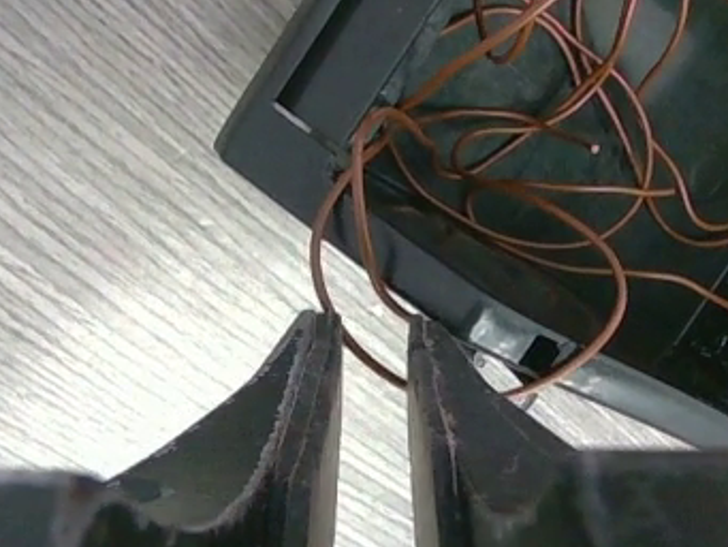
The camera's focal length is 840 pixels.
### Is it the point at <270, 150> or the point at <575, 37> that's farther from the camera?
the point at <575, 37>

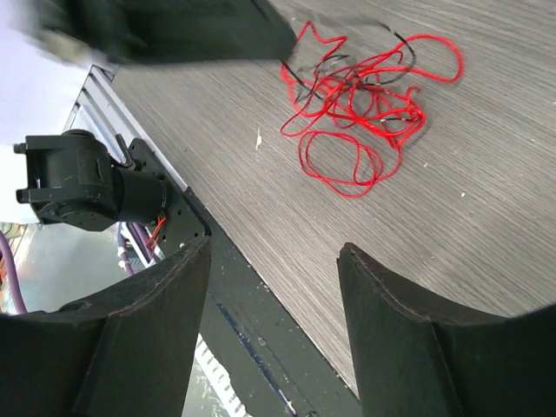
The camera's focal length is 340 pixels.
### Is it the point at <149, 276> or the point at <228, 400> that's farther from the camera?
the point at <228, 400>

